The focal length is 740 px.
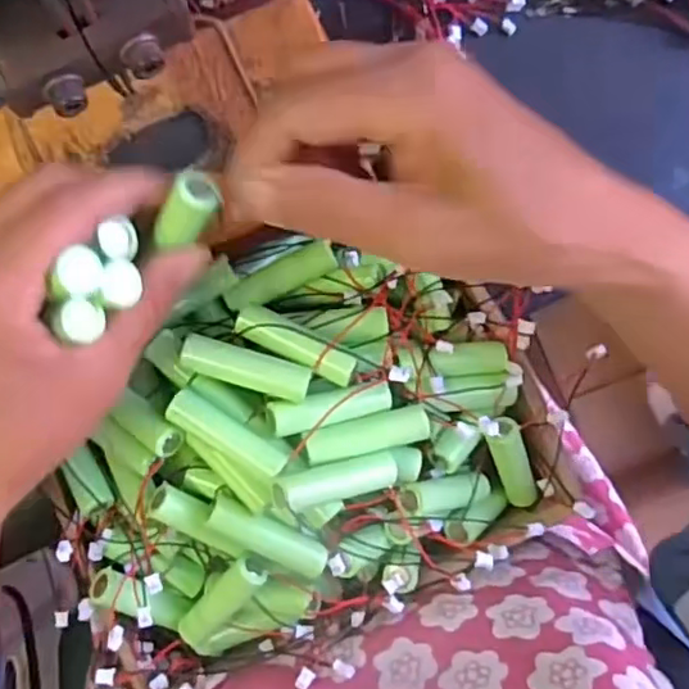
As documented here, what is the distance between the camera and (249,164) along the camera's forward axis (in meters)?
0.22

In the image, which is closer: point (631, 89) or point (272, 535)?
point (272, 535)

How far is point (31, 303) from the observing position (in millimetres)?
211

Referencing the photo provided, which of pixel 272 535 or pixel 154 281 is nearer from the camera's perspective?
pixel 154 281

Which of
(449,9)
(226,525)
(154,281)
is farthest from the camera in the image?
(449,9)

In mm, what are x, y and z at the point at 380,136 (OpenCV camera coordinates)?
(9, -59, 210)

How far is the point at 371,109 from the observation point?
206mm

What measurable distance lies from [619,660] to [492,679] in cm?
4.2

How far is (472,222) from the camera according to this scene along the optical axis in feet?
0.69

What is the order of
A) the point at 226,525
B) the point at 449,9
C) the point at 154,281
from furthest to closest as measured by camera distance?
the point at 449,9, the point at 226,525, the point at 154,281

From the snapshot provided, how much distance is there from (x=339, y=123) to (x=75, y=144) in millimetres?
129

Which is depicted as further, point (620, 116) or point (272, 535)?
point (620, 116)

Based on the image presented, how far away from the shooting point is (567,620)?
10.61 inches

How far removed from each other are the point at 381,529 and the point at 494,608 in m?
0.05

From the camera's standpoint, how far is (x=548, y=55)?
40.3 cm

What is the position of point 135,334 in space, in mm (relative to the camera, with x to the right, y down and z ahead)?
(-69, -3, 237)

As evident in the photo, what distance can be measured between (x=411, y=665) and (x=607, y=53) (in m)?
0.32

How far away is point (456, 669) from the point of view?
0.876 ft

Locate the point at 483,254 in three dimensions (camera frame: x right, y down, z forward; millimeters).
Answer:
(39, -26, 214)

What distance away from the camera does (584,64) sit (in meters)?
0.41

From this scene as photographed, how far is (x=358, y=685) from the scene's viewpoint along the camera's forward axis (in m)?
0.27

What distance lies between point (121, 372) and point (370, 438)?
0.321 feet

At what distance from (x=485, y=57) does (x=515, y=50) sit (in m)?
0.02
